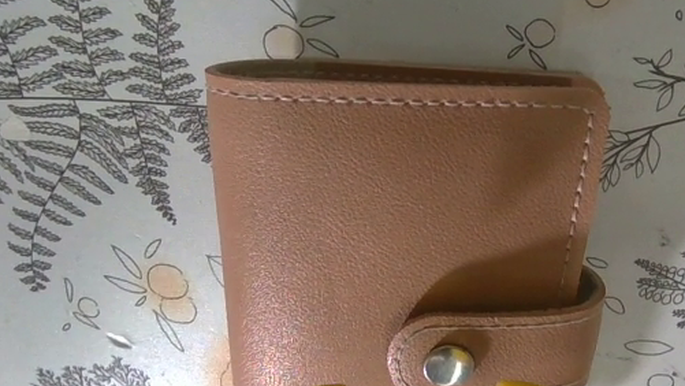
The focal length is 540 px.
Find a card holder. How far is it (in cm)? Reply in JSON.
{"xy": [398, 248], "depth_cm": 9.8}
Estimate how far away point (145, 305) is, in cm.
13.6
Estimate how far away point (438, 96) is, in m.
0.089
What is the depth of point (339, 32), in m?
0.109
